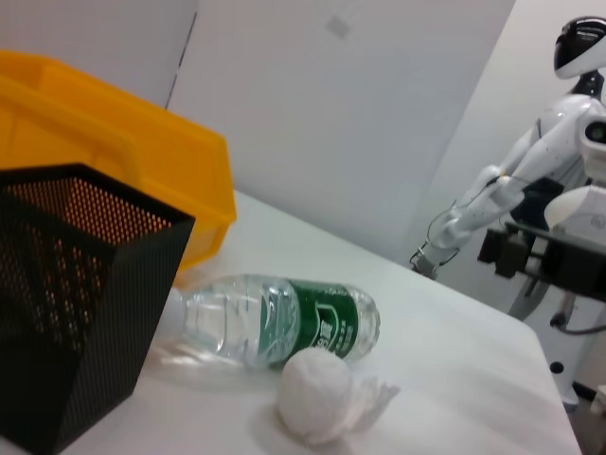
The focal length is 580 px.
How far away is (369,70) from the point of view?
0.809 meters

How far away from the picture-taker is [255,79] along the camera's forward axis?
2.757 ft

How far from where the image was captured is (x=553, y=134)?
1802mm

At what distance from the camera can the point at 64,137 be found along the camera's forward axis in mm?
372

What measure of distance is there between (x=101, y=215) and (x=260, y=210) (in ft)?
1.624

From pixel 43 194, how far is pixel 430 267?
187.5cm

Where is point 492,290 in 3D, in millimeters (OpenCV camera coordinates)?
(920, 281, 2725)

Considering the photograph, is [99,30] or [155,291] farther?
[99,30]

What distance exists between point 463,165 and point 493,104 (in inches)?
11.34

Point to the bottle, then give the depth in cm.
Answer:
(285,318), 38.3 cm

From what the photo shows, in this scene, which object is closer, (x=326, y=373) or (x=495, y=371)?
(x=326, y=373)

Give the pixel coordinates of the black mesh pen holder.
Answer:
(77,295)

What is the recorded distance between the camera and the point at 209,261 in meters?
0.557

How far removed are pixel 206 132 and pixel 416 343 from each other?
0.277 metres

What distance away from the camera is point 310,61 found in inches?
32.32

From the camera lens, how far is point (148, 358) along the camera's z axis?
0.363 meters

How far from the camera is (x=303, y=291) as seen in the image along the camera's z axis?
1.319 feet

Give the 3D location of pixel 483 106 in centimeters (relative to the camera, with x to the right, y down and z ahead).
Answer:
(81.7, -54.4, 254.7)

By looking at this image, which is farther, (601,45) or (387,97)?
(601,45)

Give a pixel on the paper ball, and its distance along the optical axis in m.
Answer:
[317, 392], 0.329 m
